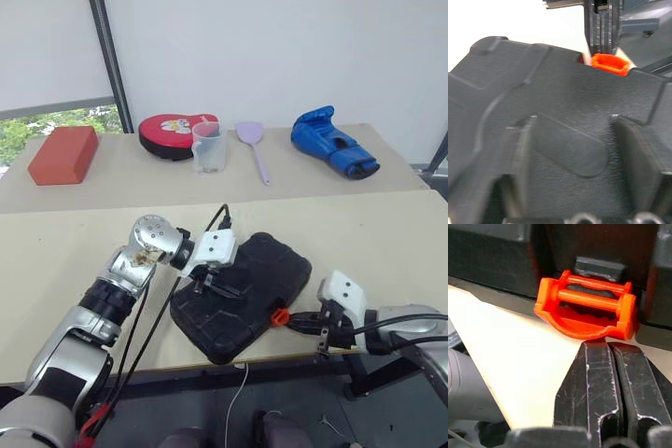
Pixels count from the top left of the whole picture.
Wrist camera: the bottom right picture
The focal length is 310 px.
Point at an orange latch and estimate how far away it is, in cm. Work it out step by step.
Pixel: (587, 307)
Edge pixels: (581, 339), (593, 278)
Span in the image = sqrt((593 - 581)^2 + (339 - 278)^2) = 62 px
True span: about 1.8 cm
Distance from the camera = focal length * true span / span in the image = 310 * 1.8 / 62 = 9.0 cm
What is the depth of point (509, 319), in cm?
14.0
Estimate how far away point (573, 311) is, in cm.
9.4
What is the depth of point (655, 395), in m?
0.067
